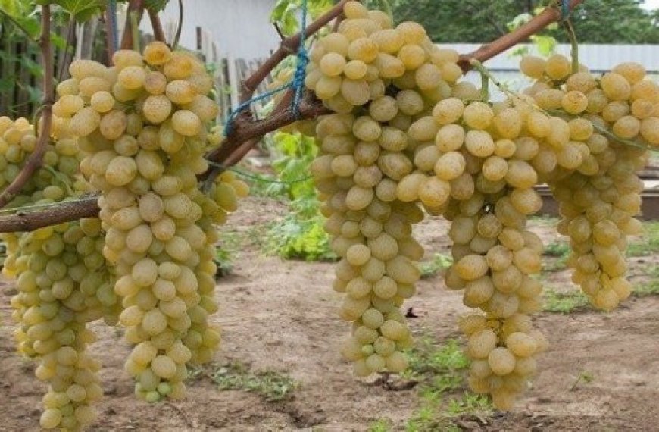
Which one is more in the foreground, the spot at [31, 310] or the yellow-green grape near [160, 212]? It looks like the yellow-green grape near [160, 212] is nearer.
please estimate depth for the vine stem near [573, 45]
A rough figure will do. The depth is 1.3 metres.
Depth-wise, the spot at [69, 321] or the spot at [141, 304]: which comes first? The spot at [141, 304] is closer.
I'd like the distance from the camera to the spot at [355, 28]. A rough figure will do. Around 1.3 metres.
How long would a straight line from the yellow-green grape near [160, 212] to the vine stem near [573, 45] be? A rough figure will do. Around 0.4 metres, point to point.
